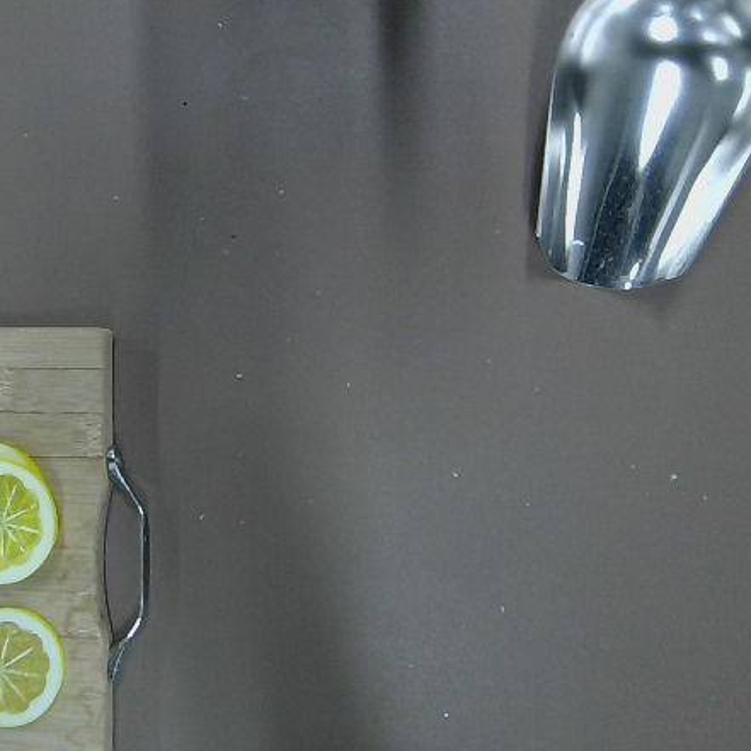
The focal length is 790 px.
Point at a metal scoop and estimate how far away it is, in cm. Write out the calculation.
Position in the image: (673, 70)
Opposite edges: (559, 56), (746, 162)
Apparent size = √((746 − 559)² + (162 − 56)²) = 215 px
Real size ≈ 9.4 cm
Distance = focal length × real size ÷ apparent size = 790 × 9.4 ÷ 215 = 34.5 cm
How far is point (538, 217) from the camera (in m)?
0.373
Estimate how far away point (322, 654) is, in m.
0.391
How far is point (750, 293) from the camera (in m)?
0.372
